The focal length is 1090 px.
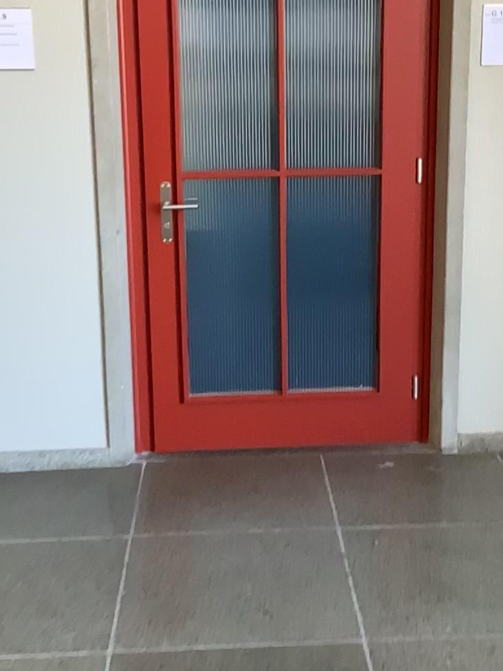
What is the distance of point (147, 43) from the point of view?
12.8ft

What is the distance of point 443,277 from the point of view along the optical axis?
13.5 feet

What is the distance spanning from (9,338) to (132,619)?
1375 millimetres

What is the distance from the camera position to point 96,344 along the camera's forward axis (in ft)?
13.6

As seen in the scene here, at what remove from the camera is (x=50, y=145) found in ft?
12.8

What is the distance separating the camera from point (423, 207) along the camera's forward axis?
4058 millimetres

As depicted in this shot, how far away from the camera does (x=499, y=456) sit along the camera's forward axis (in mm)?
4226

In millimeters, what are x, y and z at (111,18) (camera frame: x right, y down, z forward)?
(-496, -1126, 3817)

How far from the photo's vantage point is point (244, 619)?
3122 millimetres

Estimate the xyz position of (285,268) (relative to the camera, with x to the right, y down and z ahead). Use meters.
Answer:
(0.13, -0.26, 4.17)

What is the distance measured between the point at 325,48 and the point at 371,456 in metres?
1.57

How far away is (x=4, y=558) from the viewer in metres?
3.49

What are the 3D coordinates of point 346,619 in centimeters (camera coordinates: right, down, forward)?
(27, 80, 311)

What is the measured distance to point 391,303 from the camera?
4.17m

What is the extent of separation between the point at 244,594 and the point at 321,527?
50 centimetres
